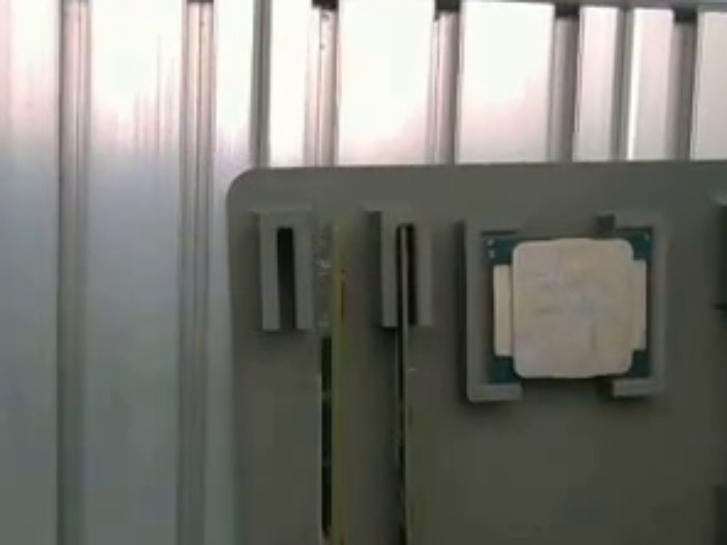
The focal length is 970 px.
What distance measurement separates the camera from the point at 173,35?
31.2cm

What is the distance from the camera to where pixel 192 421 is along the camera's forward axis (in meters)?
0.314

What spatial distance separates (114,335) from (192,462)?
0.049 metres

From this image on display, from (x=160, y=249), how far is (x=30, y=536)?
0.104 metres

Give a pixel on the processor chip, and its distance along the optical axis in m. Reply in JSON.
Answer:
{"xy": [571, 308], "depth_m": 0.308}

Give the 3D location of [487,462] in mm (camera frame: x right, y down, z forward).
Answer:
(40, 63, 318)

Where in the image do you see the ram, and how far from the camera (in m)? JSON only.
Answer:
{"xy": [335, 450], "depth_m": 0.309}

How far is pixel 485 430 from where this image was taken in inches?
12.52

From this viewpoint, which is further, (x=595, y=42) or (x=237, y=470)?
(x=595, y=42)

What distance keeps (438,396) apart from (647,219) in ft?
0.283

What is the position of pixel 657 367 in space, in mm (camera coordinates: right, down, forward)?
(93, 31, 315)

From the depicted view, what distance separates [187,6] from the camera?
315 millimetres

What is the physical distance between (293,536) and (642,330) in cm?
13.0

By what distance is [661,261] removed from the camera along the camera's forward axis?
0.314 metres

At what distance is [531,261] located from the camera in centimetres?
30.6

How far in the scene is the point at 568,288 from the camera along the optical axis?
30.7cm

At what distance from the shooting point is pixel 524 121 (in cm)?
32.7

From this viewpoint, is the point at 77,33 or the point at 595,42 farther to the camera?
the point at 595,42
